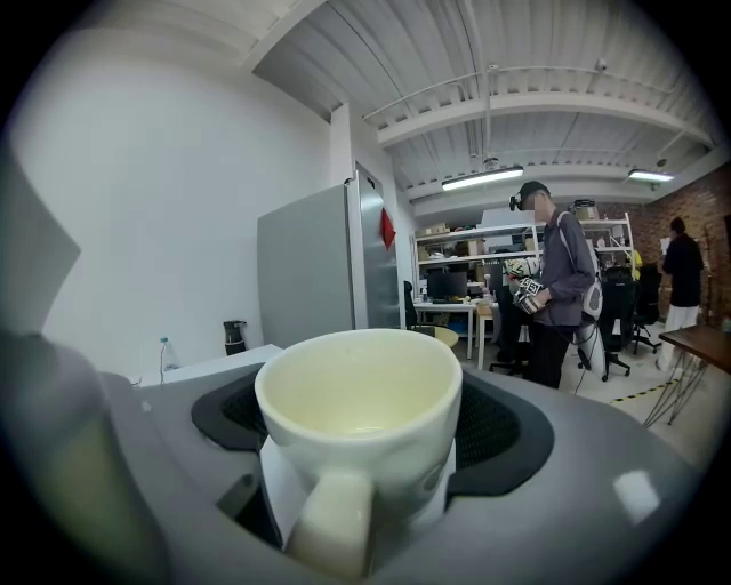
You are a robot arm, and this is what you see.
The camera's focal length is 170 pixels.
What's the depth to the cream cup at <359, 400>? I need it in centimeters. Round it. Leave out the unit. 10
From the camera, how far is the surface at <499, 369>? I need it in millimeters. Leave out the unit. 1580
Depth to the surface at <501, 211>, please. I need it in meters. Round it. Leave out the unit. 2.71
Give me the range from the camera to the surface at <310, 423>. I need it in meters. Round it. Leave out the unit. 0.08
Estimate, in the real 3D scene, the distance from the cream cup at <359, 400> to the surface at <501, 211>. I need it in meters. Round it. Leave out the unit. 4.07
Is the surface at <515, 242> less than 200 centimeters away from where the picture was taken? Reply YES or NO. NO
